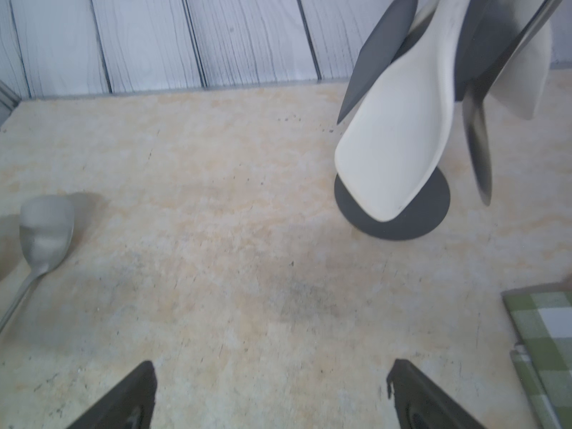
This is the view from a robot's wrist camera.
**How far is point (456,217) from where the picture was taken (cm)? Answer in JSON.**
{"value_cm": 29.0}

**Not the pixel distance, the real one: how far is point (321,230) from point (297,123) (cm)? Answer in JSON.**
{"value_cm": 18.0}

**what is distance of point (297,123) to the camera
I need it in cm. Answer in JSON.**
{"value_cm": 39.1}

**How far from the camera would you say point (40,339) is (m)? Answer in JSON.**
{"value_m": 0.271}

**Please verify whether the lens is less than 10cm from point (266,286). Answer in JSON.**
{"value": false}

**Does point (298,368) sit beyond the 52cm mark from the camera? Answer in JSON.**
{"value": false}

